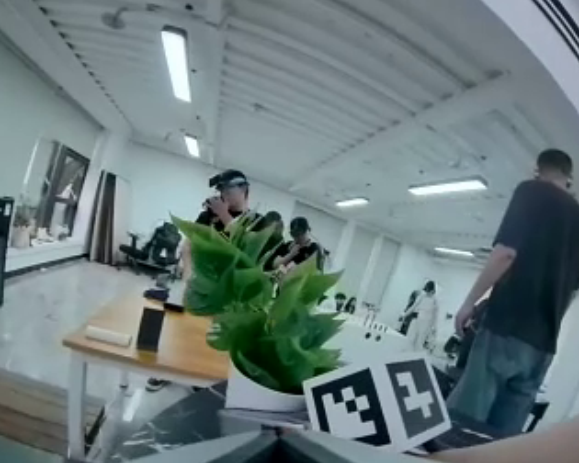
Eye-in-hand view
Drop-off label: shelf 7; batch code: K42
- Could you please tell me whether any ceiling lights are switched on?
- Yes, the ceiling lights are on.
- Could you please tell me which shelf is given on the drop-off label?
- The drop-off label gives shelf 7.
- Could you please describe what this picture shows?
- A leafy green plant in a white pot stands beside black-and-white patterned markers in a bright room, with a wooden table and several people behind it.
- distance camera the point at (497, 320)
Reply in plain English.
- Estimated at 1.0 m.
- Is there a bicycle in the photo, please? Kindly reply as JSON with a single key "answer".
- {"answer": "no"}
